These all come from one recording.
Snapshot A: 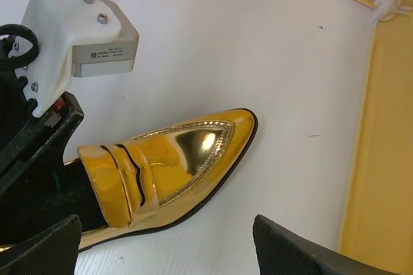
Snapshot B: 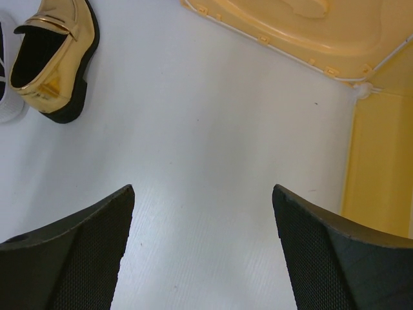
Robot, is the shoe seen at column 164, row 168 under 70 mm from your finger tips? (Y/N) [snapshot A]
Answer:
N
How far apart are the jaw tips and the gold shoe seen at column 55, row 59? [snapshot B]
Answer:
about 367 mm
